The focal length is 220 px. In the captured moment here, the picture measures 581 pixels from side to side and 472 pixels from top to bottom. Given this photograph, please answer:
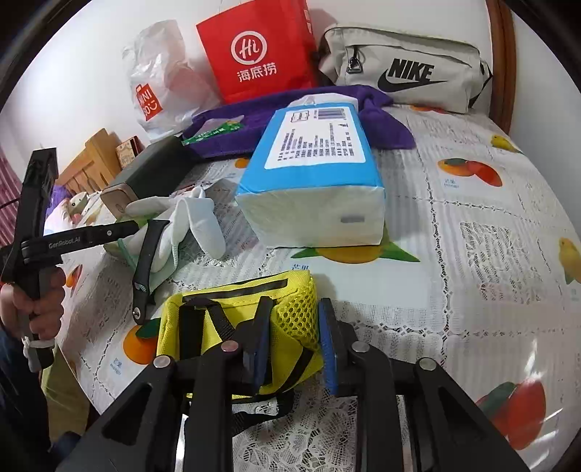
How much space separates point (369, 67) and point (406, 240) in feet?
1.208

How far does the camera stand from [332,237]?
0.149m

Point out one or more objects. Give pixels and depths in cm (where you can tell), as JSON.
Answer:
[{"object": "yellow pouch", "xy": [225, 320]}, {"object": "beige Nike bag", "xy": [407, 73], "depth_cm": 27.9}, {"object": "blue tissue pack", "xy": [316, 174], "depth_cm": 12.2}]

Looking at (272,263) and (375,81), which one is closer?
(272,263)

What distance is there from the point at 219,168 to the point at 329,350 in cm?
26.9

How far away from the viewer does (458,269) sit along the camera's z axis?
12.3 cm

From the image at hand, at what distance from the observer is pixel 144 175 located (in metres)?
0.217

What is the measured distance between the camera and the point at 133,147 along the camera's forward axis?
2.276ft

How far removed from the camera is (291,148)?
144 millimetres

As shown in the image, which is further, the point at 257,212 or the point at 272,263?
the point at 272,263

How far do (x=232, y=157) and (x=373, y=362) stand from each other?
0.298 metres

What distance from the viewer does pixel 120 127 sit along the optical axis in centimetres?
65.5

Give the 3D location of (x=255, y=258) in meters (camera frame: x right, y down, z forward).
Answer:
(-0.029, 0.009, 0.164)

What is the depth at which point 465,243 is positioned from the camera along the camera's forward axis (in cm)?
13.4

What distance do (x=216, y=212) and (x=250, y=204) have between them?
0.097 meters

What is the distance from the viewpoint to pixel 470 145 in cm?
21.8

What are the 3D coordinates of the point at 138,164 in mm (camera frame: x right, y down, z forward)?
(-203, -107, 222)

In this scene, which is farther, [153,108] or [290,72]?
[153,108]
